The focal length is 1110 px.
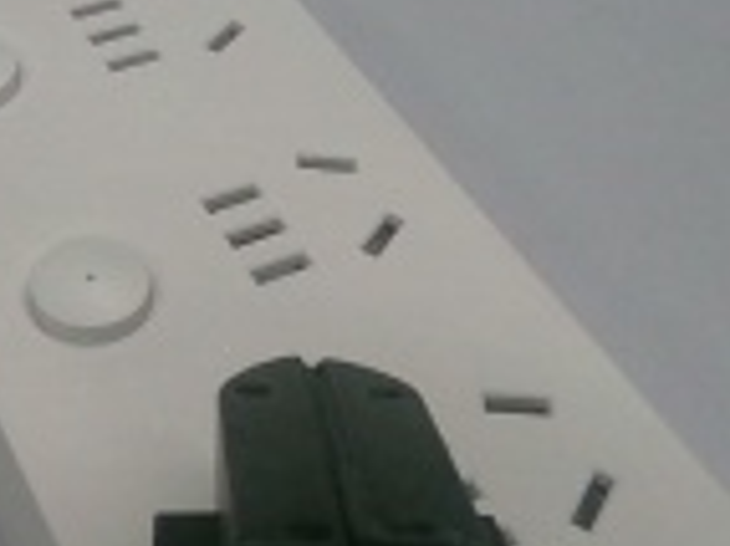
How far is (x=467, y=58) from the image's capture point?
21.9cm

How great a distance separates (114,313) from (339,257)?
0.096 feet

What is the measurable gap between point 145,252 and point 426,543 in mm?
71

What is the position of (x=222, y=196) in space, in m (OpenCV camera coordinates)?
(-0.018, -0.010, 0.141)

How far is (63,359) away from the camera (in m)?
0.121

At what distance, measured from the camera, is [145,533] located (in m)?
0.109

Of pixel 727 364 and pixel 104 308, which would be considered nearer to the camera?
pixel 104 308

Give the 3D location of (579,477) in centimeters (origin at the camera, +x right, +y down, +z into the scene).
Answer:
(2.2, 2.2, 12.2)

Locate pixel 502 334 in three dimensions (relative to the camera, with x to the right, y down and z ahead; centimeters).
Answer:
(1.6, 0.7, 13.4)

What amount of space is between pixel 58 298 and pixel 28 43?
4.8cm

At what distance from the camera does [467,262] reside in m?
0.140

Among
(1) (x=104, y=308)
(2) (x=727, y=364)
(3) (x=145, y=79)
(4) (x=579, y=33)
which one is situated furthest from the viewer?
(4) (x=579, y=33)

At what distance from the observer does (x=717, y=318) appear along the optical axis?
18.6 cm

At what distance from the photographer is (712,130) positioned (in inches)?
8.50

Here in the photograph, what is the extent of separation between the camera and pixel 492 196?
0.197 metres

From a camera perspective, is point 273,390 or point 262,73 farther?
point 262,73

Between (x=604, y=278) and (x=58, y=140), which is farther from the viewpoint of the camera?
(x=604, y=278)

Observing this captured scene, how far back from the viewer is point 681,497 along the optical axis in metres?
0.123

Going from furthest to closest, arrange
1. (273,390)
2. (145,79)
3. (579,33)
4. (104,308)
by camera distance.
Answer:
1. (579,33)
2. (145,79)
3. (104,308)
4. (273,390)

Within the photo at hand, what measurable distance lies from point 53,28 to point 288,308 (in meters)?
0.059

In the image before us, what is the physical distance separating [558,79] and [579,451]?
110 mm

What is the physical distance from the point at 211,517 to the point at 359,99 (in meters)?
0.085

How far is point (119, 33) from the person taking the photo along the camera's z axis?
6.27 inches
